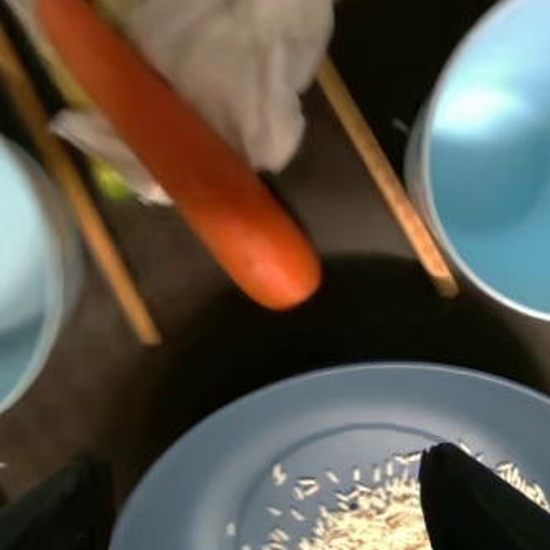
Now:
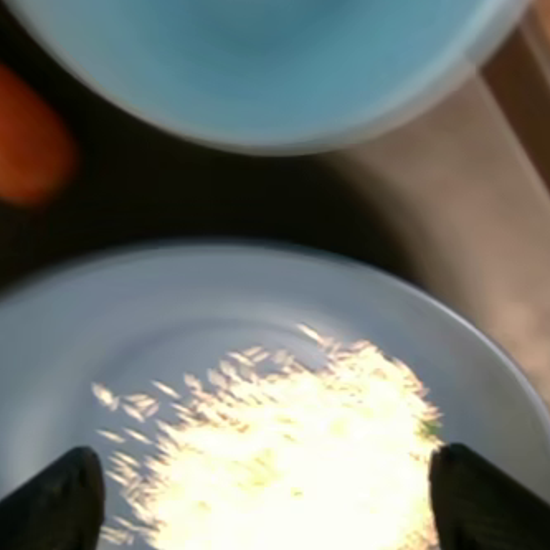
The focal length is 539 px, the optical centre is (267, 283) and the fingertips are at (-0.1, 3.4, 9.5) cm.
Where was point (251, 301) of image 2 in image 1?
[426, 413]
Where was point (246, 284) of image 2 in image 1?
[429, 401]
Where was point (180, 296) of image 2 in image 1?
[370, 402]
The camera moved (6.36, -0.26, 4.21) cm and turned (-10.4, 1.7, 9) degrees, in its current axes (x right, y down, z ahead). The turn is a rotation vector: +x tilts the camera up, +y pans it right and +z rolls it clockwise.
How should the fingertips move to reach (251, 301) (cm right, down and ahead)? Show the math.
Match in image 1: (426, 413)
Lens distortion: small
Without the rotation = (426, 413) rotated by (10.4, -1.7, -9) degrees = (416, 288)
Disparity in x = 416 − 251 = 165 px
Pixels from centre = 416 − 267 = 149 px
Depth = (focal length × move right − pixels from centre × move ahead) ÷ disparity = (539 × 6.36 − 149 × 4.21) ÷ 165 = (3428.04 − 627.29) ÷ 165 = 2800.75 ÷ 165 = 17.0 cm
Right of the camera = (x − centre x) × depth ÷ focal length = (251 − 267) × 17.0 ÷ 539 = -0.5 cm
Down from the camera = (y − centre y) × depth ÷ focal length = (301 − 283) × 17.0 ÷ 539 = 0.6 cm
Offset = (right, down, depth) − fingertips = (-0.5, 0.6, 17.0) − (-0.1, 3.4, 9.5) = (-0.4, -2.8, 7.5) cm
Between the fingers? no
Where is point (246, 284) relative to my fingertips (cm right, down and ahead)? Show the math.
Match in image 1: (429, 401)
Lens distortion: small
Without the rotation = (429, 401) rotated by (10.4, -1.7, -9) degrees = (417, 277)
Disparity in x = 417 − 246 = 171 px
Pixels from centre = 417 − 267 = 150 px
Depth = (focal length × move right − pixels from centre × move ahead) ÷ disparity = (539 × 6.36 − 150 × 4.21) ÷ 171 = (3428.04 − 631.5) ÷ 171 = 2796.54 ÷ 171 = 16.4 cm
Right of the camera = (x − centre x) × depth ÷ focal length = (246 − 267) × 16.4 ÷ 539 = -0.6 cm
Down from the camera = (y − centre y) × depth ÷ focal length = (284 − 283) × 16.4 ÷ 539 = 0.0 cm
Offset = (right, down, depth) − fingertips = (-0.6, 0.0, 16.4) − (-0.1, 3.4, 9.5) = (-0.5, -3.4, 6.9) cm
Between the fingers? no
